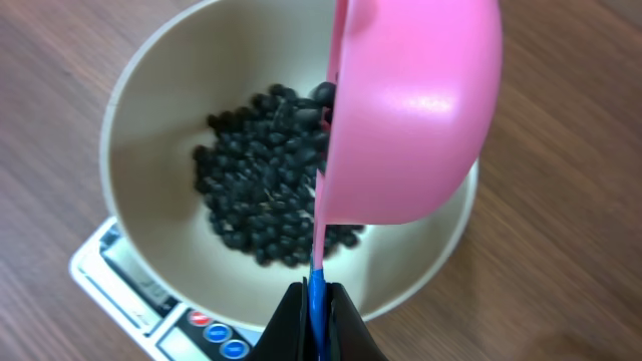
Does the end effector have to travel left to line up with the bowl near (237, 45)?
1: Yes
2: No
1
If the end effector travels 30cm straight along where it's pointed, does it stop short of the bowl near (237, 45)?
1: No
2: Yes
1
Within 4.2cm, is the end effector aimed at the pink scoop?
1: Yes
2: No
2
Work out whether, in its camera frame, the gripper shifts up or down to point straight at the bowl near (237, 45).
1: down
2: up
2
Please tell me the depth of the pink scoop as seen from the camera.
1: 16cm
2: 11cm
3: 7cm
3
